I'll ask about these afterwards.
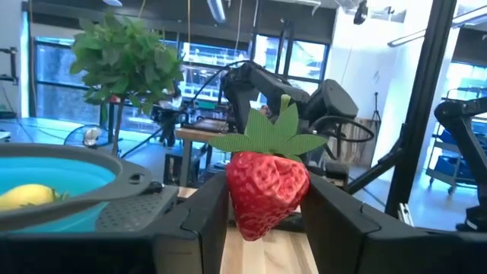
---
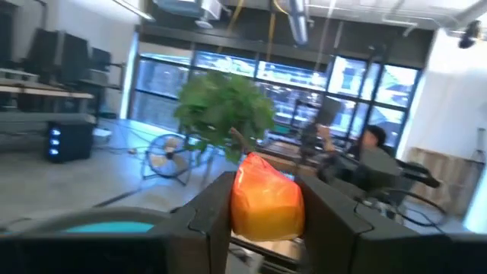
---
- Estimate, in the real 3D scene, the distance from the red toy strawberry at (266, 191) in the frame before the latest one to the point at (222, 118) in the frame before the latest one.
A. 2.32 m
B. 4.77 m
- A.
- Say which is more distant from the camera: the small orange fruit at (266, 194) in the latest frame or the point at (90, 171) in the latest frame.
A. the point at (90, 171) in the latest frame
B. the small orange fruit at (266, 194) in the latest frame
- A.
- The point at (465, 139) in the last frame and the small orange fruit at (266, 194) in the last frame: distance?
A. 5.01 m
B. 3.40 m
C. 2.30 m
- A.
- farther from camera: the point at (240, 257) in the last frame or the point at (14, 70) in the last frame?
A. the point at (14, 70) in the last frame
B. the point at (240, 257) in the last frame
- A.
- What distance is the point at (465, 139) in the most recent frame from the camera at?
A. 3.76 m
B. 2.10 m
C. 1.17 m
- A.
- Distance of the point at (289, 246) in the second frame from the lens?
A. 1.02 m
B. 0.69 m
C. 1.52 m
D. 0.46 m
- B.
